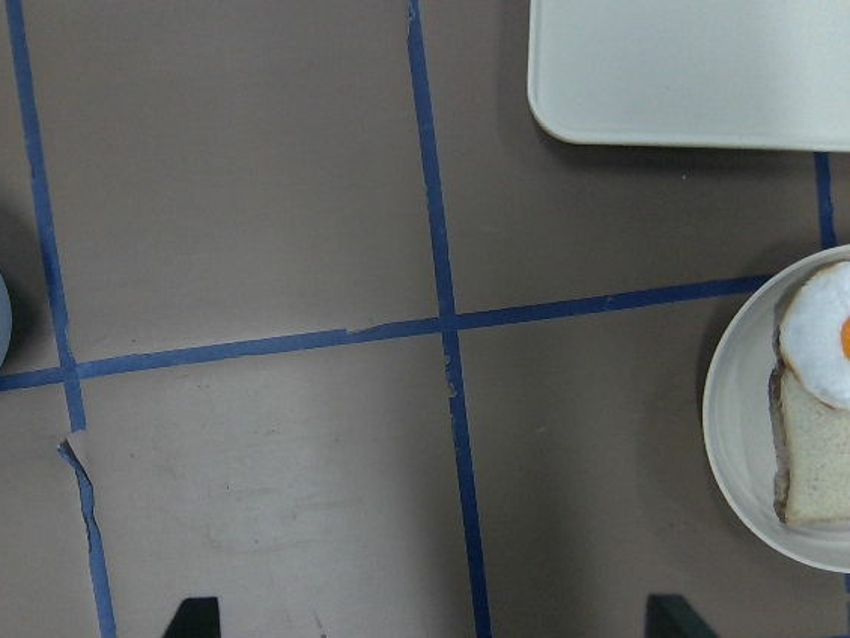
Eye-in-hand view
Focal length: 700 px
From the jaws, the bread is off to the right as seen in the photo.
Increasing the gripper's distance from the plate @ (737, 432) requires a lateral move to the left.
